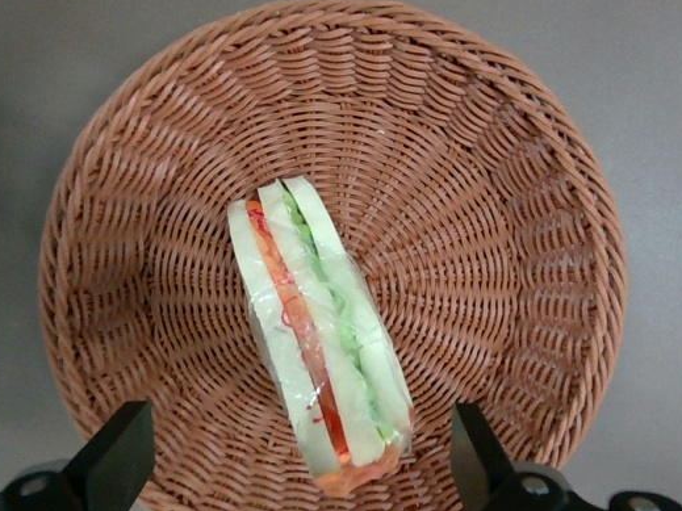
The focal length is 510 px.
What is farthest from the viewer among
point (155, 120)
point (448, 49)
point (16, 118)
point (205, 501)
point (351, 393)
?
point (16, 118)

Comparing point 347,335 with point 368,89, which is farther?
point 368,89

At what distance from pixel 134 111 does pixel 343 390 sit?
16.5cm

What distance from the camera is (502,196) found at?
0.29 metres

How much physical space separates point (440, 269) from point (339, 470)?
5.33 inches

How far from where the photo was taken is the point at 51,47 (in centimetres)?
29.3

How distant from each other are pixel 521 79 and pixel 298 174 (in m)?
0.12

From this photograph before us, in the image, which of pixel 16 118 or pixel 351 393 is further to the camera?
pixel 16 118

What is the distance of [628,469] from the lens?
0.32 meters

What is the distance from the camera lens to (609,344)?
0.25 metres

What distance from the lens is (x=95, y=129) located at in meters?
0.24

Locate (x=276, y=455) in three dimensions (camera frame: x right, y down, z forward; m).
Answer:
(-0.039, 0.120, 0.308)

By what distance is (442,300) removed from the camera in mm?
290

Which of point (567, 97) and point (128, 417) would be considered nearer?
point (128, 417)

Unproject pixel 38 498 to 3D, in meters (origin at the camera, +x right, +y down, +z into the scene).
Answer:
(-0.060, 0.049, 0.102)

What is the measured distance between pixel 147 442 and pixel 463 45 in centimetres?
21.1

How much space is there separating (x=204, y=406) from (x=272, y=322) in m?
0.11

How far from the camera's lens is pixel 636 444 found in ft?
1.05

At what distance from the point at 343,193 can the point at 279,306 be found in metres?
0.09

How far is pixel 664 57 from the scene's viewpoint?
292mm

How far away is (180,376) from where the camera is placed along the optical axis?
11.93 inches

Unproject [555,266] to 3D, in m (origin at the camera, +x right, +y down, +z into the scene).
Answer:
(0.114, 0.006, 0.270)

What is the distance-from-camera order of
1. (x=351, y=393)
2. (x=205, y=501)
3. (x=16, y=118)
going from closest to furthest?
(x=351, y=393) → (x=205, y=501) → (x=16, y=118)
